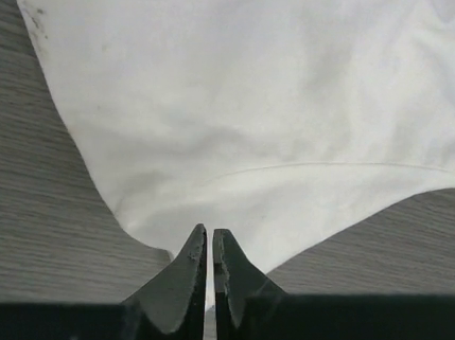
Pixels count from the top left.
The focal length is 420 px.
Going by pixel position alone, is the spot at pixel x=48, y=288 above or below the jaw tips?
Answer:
below
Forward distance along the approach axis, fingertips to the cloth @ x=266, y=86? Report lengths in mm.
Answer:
84 millimeters
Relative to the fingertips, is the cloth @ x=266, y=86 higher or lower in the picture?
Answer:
higher
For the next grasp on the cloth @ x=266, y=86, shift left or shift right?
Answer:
right
